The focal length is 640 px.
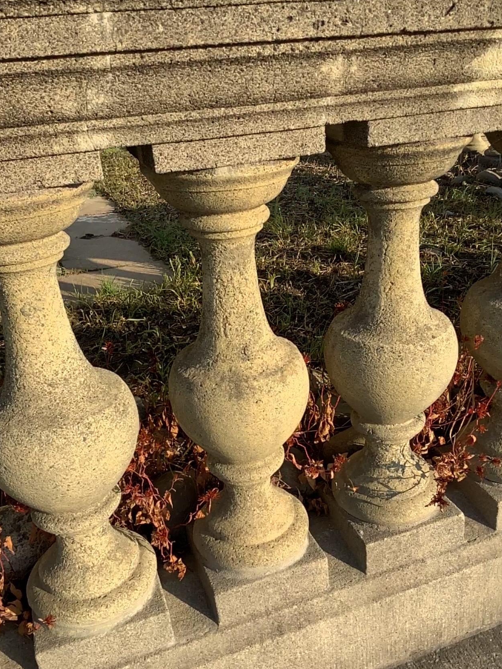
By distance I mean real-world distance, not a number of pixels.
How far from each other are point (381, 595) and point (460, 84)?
78 cm

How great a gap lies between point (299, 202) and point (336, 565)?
2126 millimetres

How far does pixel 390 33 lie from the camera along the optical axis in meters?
0.65

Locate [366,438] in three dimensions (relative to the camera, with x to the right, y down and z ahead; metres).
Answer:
(0.19, 0.18, 1.08)

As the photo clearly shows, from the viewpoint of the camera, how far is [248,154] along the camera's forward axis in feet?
2.36

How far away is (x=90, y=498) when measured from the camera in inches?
33.6

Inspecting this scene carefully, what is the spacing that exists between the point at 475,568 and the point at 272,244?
1.42m

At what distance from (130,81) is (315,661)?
0.91 metres

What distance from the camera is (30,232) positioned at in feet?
2.29

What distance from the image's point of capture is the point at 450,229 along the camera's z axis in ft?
7.68

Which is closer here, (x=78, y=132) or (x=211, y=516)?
(x=78, y=132)

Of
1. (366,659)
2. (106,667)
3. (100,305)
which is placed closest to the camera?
(106,667)

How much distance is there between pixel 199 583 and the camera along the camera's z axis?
1.01 meters

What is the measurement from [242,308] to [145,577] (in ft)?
1.39

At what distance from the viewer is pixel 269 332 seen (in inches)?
36.9

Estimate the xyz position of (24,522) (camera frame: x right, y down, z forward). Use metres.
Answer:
(-0.36, 0.30, 1.02)

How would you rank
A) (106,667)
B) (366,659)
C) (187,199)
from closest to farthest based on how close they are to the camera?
(187,199) → (106,667) → (366,659)

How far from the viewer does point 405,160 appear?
32.2 inches

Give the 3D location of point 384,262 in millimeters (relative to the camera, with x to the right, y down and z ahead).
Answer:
(190, -102, 912)

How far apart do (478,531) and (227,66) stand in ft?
2.87

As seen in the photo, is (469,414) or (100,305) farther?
(100,305)

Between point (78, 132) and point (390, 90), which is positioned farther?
point (390, 90)

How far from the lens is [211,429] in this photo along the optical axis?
2.84ft
